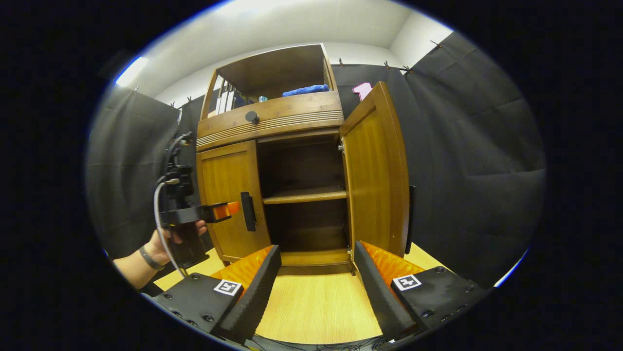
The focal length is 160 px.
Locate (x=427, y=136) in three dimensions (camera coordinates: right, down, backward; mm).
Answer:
(810, -341, -845)

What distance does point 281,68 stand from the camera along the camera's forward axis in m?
0.71

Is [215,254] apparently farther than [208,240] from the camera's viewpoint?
No

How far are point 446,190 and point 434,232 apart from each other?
0.35 meters

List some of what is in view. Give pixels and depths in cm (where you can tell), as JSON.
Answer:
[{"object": "shoe cabinet", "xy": [273, 114], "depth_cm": 48.3}, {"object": "wooden floor", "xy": [316, 302]}]

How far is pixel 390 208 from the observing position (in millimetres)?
215

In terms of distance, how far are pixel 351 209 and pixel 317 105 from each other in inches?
15.87

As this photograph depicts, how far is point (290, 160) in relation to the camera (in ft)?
2.93

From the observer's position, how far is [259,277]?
82 millimetres

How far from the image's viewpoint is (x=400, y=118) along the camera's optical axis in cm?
87.8

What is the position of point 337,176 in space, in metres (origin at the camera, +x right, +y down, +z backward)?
(0.138, -0.017, -0.864)

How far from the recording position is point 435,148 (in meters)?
0.81

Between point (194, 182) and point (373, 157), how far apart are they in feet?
4.25

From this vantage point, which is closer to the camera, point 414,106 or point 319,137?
point 319,137

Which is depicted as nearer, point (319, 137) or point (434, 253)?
point (319, 137)

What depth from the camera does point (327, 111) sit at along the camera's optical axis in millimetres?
469

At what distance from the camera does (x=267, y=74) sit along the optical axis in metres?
0.75

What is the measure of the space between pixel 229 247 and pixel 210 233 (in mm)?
109
